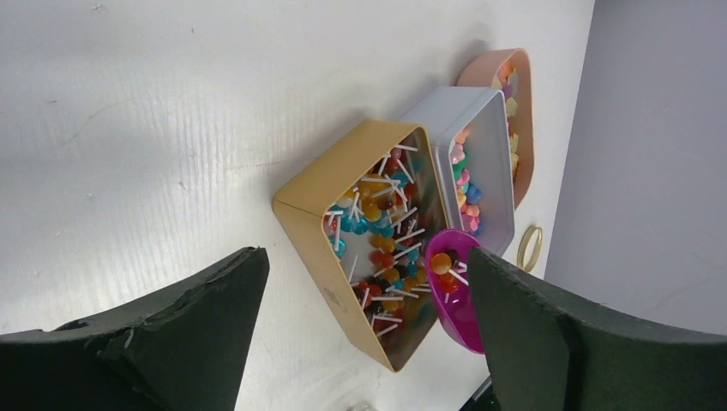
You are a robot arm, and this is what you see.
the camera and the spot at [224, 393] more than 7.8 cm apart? yep
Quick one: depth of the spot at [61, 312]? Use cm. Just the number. 17.5
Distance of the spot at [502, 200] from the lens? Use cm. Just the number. 40.8
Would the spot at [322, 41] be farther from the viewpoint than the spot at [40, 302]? yep
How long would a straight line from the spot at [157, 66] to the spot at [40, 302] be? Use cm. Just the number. 12.3
